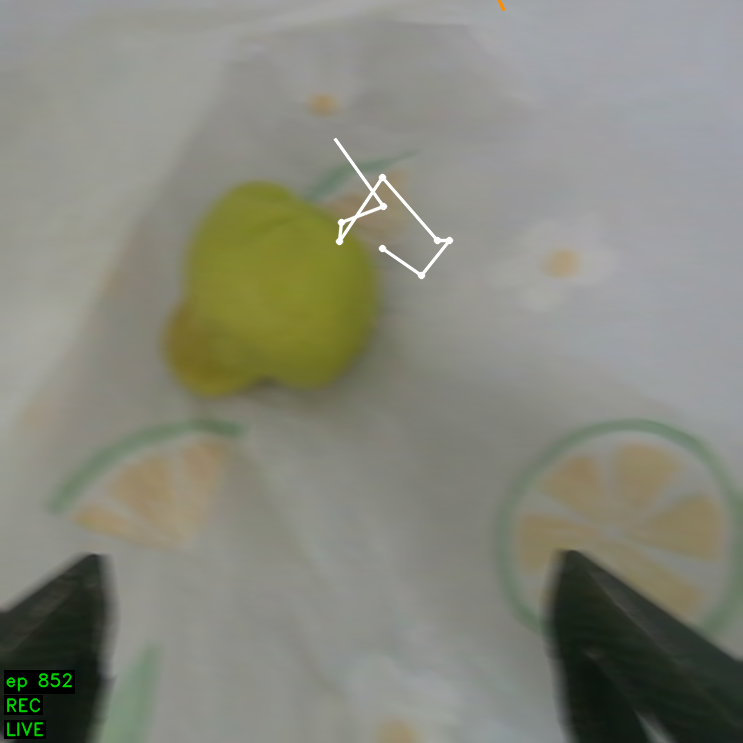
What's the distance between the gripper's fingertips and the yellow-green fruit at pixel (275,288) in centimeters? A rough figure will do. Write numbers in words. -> Fourteen centimetres.
